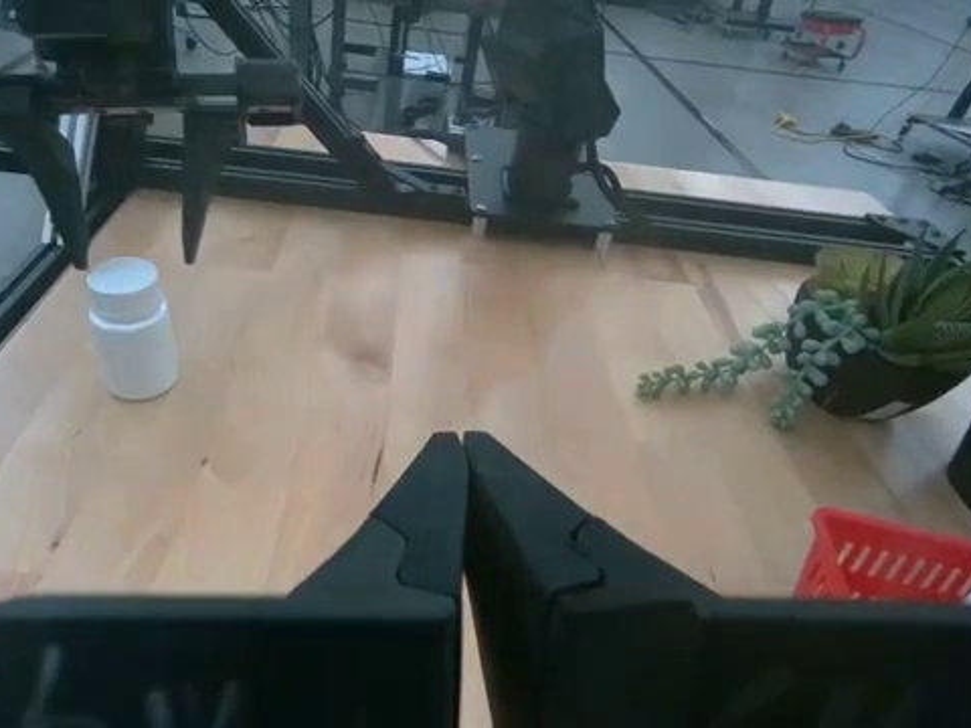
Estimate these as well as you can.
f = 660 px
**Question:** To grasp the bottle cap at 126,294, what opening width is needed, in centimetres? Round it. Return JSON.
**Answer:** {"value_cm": 3}

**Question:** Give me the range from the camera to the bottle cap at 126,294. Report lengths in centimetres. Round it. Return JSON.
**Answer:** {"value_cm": 32}

